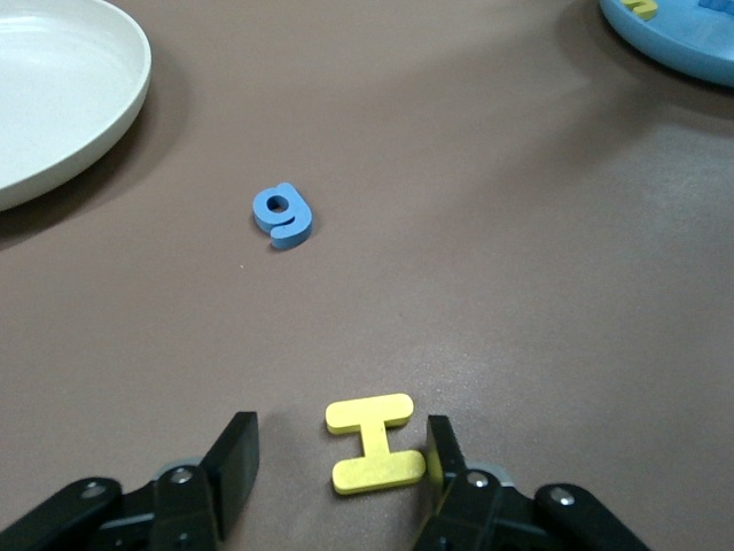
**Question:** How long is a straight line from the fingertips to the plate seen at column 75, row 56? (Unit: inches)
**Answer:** 11.6in.

